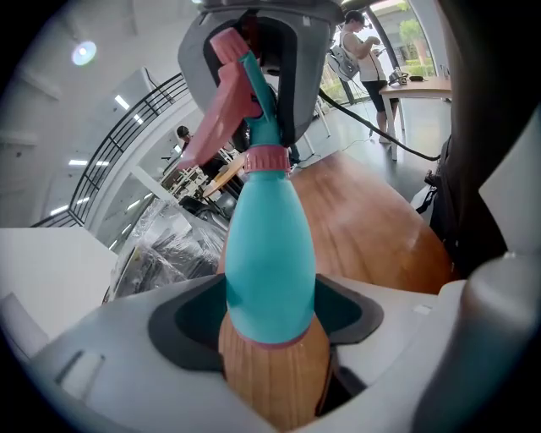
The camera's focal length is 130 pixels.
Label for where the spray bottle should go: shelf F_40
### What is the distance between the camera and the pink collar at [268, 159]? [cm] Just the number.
6.5

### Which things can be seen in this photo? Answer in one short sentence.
There is a teal and pink spray bottle, a wooden tabletop, a black railing, clear plastic wrapping and a person standing by a table.

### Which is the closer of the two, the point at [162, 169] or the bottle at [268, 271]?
bottle at [268, 271]

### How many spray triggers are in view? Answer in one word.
One

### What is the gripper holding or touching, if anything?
The gripper is holding a teal spray bottle with a pink trigger.

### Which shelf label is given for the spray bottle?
Shelf F_40

